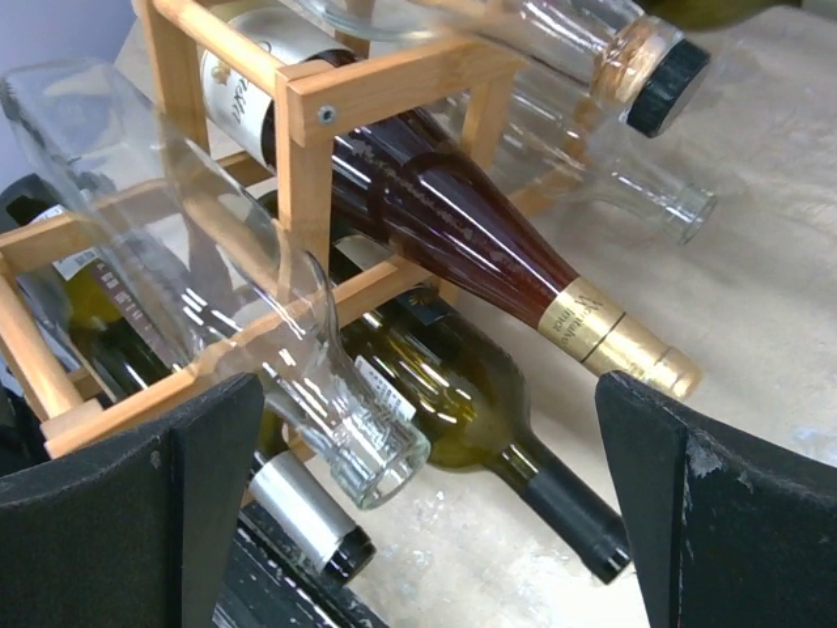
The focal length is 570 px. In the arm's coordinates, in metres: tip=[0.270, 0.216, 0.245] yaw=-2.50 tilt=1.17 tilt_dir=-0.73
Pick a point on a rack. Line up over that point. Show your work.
Rack: at (328, 98)
Going straight down, the gripper lands at: (587, 423)
Gap right in the image ≈ -0.036 m
Gap up in the image ≈ 0.096 m
Image right, in the arm's axes = (cos(yaw), sin(yaw)) = (cos(-2.50), sin(-2.50)) = (-0.801, -0.598)
Image up, in the arm's axes = (-sin(yaw), cos(yaw)) = (0.598, -0.801)
Move = gap right · image right + gap up · image up = -0.036 · (-0.801, -0.598) + 0.096 · (0.598, -0.801) = (0.086, -0.055) m
New position = tip + move = (0.270, 0.216) + (0.086, -0.055) = (0.356, 0.161) m
Distance to move = √(0.086² + (-0.055)²) = 0.102 m
Lined up to begin with (within 0.02 m)? 0.102 ≥ 0.02, so no
